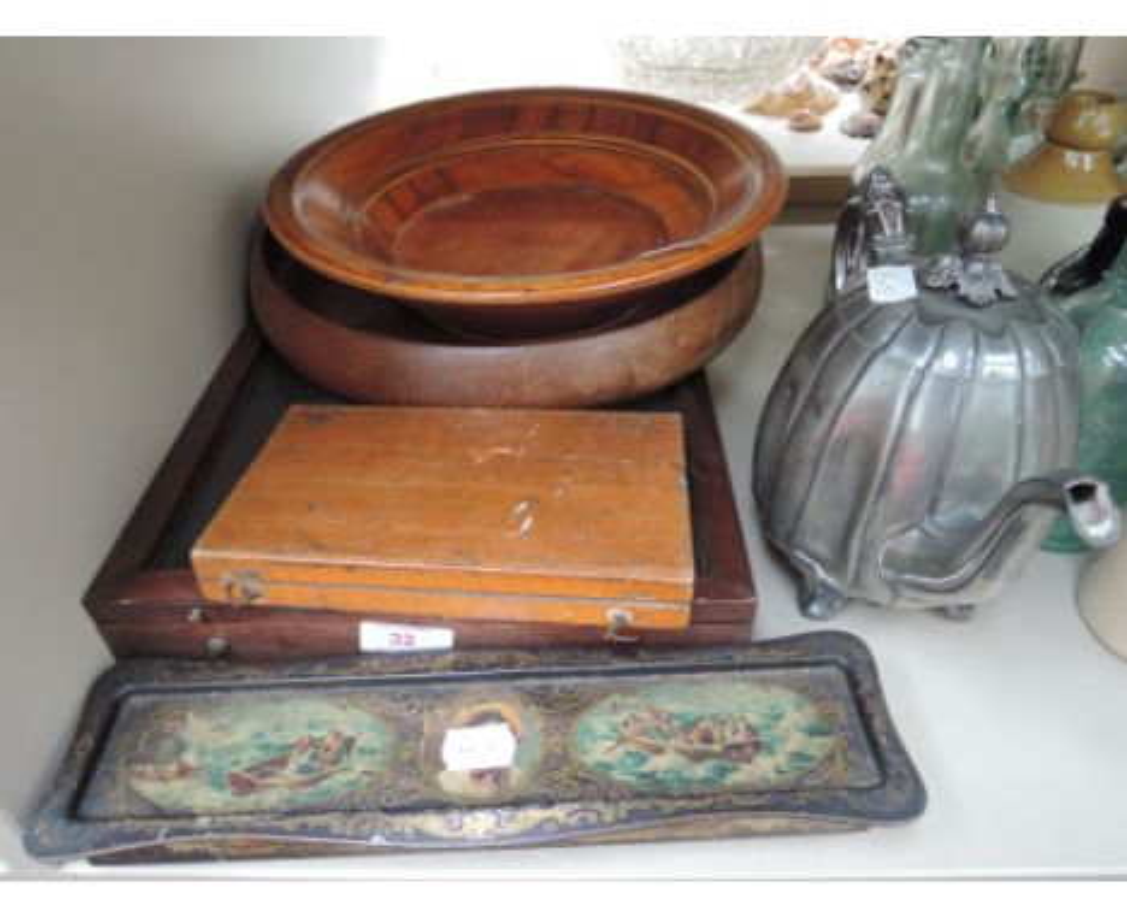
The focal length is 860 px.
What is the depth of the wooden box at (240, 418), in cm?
43.7
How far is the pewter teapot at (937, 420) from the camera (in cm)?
38.8
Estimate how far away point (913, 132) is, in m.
0.636
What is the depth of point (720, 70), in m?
0.833
